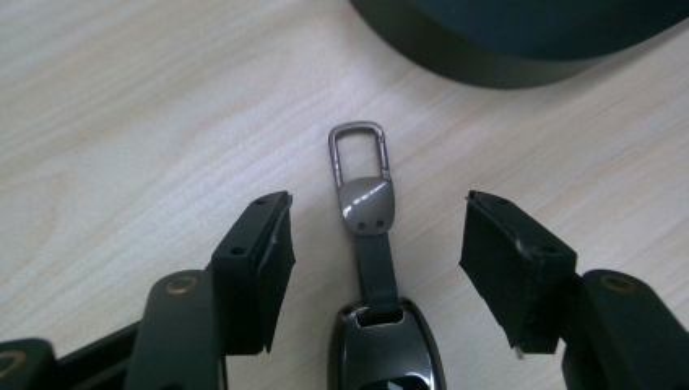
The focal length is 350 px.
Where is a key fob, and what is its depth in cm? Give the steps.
Location: (384, 356)
Opposite edges: (330, 343), (434, 343)
Size in pixels = 434 − 330 = 104 px
Physical size ≈ 3.5 cm
Depth = focal length × physical size / size in pixels = 350 × 3.5 / 104 = 11.8 cm
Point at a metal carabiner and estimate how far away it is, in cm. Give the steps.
Location: (366, 195)
Opposite edges: (353, 122), (372, 234)
Size in pixels = √((372 − 353)² + (234 − 122)²) = 114 px
Physical size ≈ 4.3 cm
Depth = focal length × physical size / size in pixels = 350 × 4.3 / 114 = 13.2 cm
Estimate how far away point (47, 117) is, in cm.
12.6
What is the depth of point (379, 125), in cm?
13.5
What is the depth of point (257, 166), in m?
0.13
